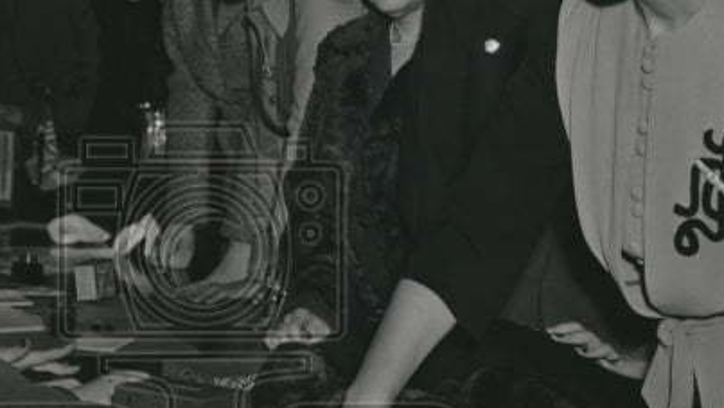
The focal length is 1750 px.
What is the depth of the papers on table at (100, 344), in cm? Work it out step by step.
Edges: (73, 344), (127, 345)
True size ≈ 10.6 cm
Size in pixels = √((127 − 73)² + (345 − 344)²) = 54 px
Depth = focal length × true size ÷ size in pixels = 1750 × 10.6 ÷ 54 = 343.5 cm
